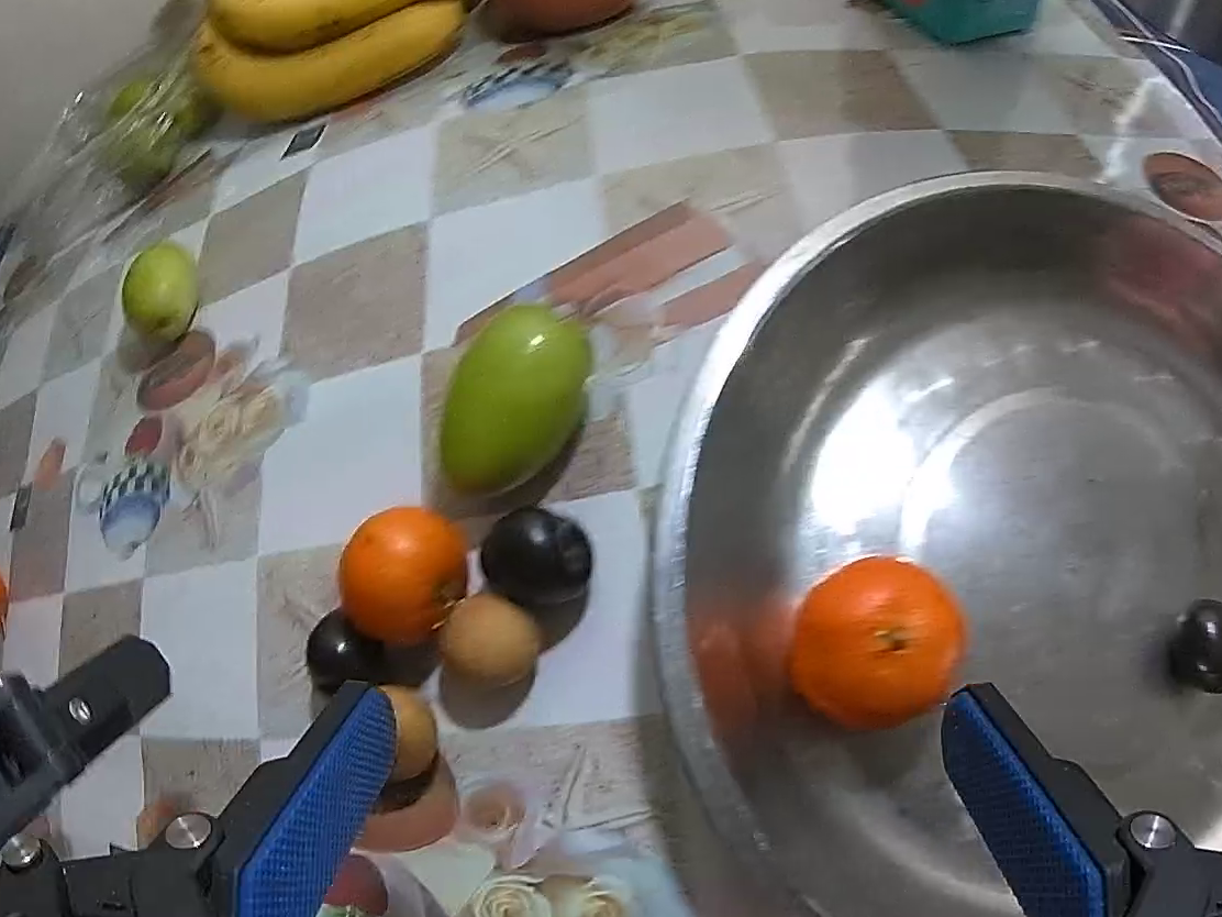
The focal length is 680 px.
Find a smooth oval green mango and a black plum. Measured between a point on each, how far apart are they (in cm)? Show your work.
Smooth oval green mango: pixel (512, 393), depth ≈ 16.8 cm
Black plum: pixel (535, 554), depth ≈ 16.2 cm
Offset across the image ≈ 4.1 cm
Depth offset = 16.8 - 16.2 = 0.6 cm
Distance = √(offset across the image² + depth offset²) = √(4.1² + 0.6²) = 4.1 cm
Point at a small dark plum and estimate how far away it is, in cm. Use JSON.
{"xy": [1211, 645], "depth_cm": 13.2}
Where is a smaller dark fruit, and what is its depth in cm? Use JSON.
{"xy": [342, 652], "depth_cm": 16.2}
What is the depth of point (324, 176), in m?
0.255
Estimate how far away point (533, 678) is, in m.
0.176
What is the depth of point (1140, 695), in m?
0.149
